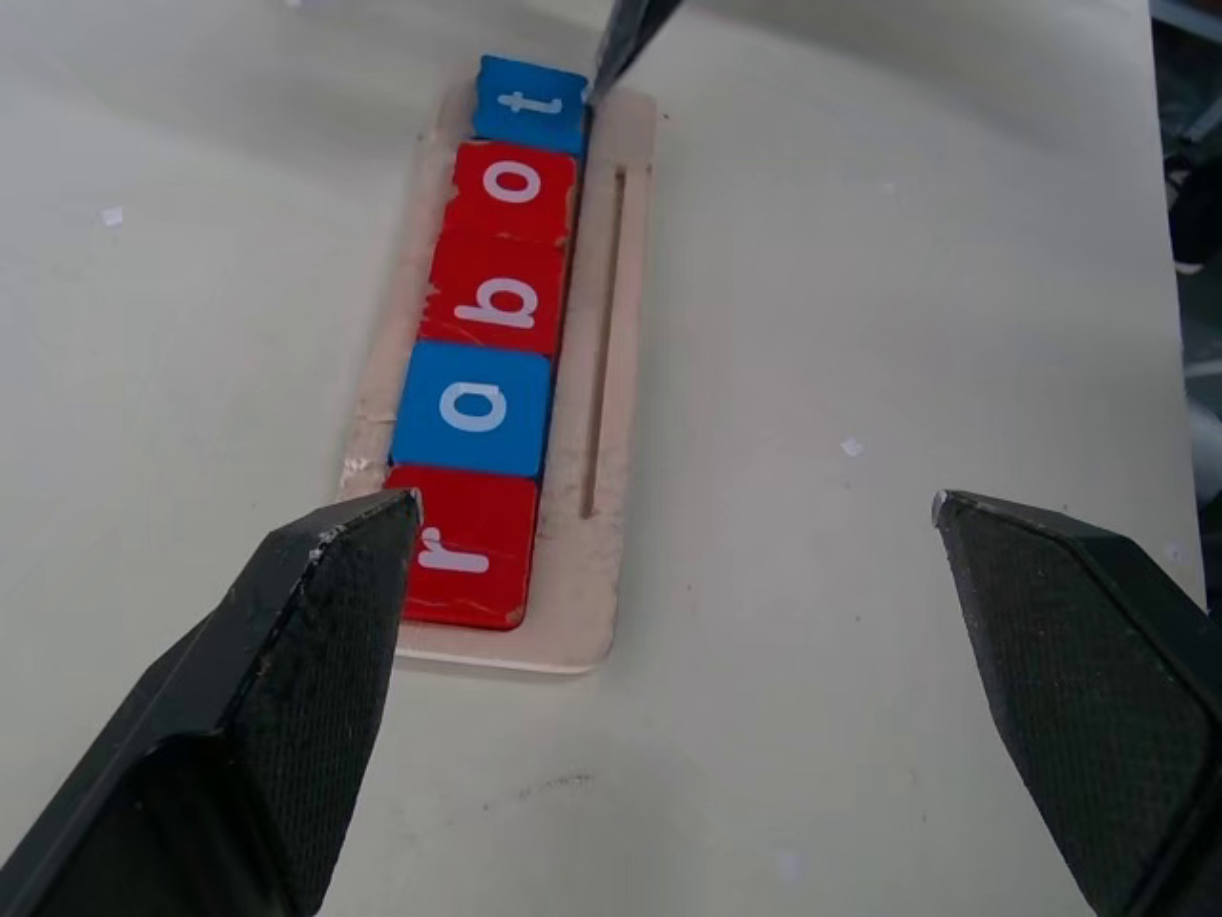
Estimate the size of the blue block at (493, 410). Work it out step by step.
Real span ≈ 3.0 cm
Opposite edges: (402, 401), (546, 416)
Apparent span = √((546 − 402)² + (416 − 401)²) = 145 px
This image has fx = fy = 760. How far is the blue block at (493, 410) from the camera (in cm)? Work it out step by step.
Distance from the camera = focal length × real span / apparent span = 760 × 3.0 / 145 = 15.7 cm
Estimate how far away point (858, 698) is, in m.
0.15
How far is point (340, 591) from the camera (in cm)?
7.4
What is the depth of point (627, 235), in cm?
18.8
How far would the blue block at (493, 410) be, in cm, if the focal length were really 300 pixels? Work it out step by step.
Distance from the camera = focal length × real span / apparent span = 300 × 3.0 / 145 = 6.2 cm
